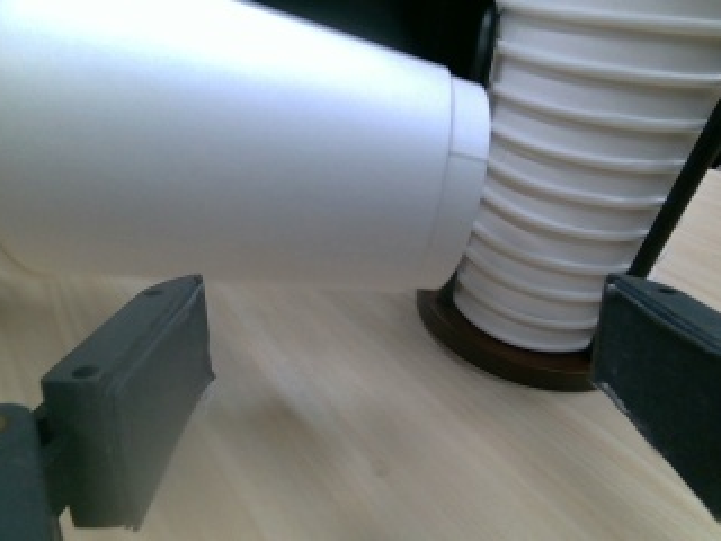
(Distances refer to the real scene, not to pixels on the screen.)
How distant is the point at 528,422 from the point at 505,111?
11.4cm

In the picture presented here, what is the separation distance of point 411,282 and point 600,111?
0.081m

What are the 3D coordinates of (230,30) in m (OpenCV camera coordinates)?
(-0.028, -0.052, 0.105)

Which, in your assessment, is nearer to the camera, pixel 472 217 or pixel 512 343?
pixel 472 217

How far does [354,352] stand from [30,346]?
132mm

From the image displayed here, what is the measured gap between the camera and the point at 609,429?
18.5 centimetres

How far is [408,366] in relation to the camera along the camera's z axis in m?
0.204

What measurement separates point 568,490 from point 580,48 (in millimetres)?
140

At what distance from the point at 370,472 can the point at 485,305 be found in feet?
0.268

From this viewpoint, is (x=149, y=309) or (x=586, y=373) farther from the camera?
(x=586, y=373)

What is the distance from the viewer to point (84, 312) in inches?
8.51

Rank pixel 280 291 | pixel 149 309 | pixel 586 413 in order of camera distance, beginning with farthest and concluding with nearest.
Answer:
pixel 280 291
pixel 586 413
pixel 149 309

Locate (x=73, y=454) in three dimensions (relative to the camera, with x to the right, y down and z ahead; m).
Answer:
(-0.037, 0.023, 0.062)

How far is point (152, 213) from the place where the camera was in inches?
4.23

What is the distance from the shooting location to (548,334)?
19.5 centimetres

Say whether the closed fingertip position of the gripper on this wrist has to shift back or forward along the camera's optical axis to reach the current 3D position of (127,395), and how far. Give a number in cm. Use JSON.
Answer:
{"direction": "back", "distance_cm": 4.8}

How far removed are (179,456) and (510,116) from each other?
16.0 centimetres

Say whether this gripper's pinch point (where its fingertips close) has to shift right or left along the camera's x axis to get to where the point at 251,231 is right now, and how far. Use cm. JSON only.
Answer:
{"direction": "left", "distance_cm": 3.3}

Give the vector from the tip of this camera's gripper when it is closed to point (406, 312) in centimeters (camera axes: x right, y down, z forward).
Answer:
(1.4, 1.4, 12.2)

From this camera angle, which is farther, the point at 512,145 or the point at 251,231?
the point at 512,145

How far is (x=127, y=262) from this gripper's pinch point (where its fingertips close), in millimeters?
65

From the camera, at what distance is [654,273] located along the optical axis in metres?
0.283

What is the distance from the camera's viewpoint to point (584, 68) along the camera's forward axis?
0.145 meters

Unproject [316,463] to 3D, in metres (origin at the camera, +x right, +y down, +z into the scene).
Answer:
(-0.015, 0.064, 0.163)

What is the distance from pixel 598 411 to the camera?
0.629ft

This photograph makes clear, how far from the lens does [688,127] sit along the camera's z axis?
0.147 m

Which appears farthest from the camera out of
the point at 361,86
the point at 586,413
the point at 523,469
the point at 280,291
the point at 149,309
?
the point at 280,291
